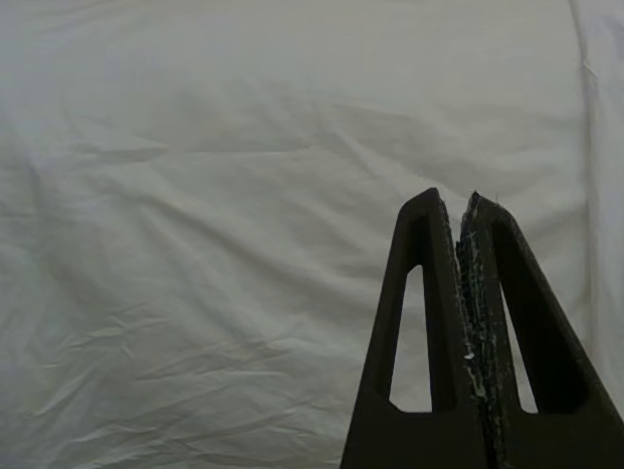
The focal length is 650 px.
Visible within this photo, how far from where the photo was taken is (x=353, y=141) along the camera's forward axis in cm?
51.6

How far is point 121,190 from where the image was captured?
1.762 feet

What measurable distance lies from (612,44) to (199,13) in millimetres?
353

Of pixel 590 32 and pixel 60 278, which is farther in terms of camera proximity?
pixel 60 278

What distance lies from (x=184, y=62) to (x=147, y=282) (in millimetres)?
179

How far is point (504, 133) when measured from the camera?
498 millimetres

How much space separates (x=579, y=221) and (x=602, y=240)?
0.083 ft

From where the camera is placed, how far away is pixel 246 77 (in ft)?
1.754

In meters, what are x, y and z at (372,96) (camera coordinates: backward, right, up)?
(-0.516, 0.048, 0.110)

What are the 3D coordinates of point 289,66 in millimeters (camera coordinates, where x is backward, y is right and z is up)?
(-534, -17, 135)

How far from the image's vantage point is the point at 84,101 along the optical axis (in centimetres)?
54.6

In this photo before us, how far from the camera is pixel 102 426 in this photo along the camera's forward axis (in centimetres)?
58.8

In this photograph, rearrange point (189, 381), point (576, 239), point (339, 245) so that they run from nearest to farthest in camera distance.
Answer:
1. point (576, 239)
2. point (339, 245)
3. point (189, 381)

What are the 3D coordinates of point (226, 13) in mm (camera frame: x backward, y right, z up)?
(-589, -73, 193)

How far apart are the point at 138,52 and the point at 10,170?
0.135 metres

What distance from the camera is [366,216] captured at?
520 mm

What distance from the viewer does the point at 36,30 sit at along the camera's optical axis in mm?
591

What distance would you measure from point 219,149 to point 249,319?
0.458 ft

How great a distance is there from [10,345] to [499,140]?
429mm

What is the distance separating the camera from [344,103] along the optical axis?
518mm

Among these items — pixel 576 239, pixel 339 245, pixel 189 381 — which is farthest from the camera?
pixel 189 381

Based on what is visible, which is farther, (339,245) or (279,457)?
(279,457)

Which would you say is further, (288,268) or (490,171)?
(288,268)
